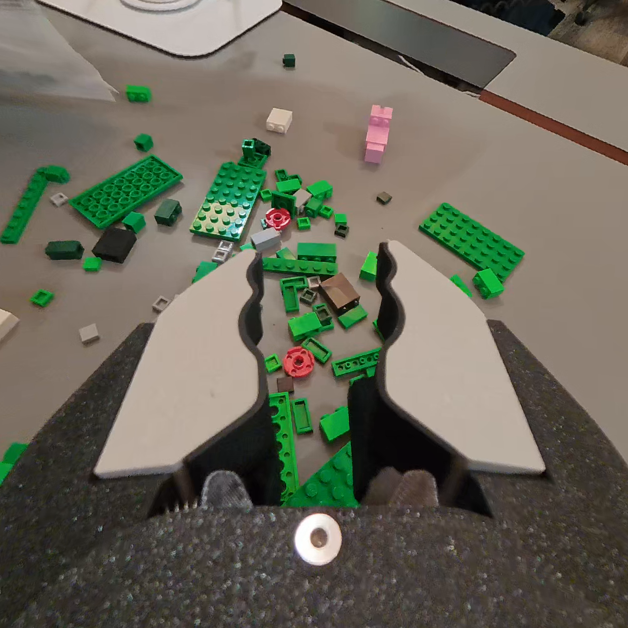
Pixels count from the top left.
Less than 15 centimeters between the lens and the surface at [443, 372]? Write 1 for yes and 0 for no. 1
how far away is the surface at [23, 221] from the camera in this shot around 23.3 centimeters
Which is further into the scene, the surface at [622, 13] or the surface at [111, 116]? the surface at [622, 13]
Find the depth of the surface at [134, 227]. around 23.3 centimeters
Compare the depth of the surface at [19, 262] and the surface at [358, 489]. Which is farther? the surface at [19, 262]
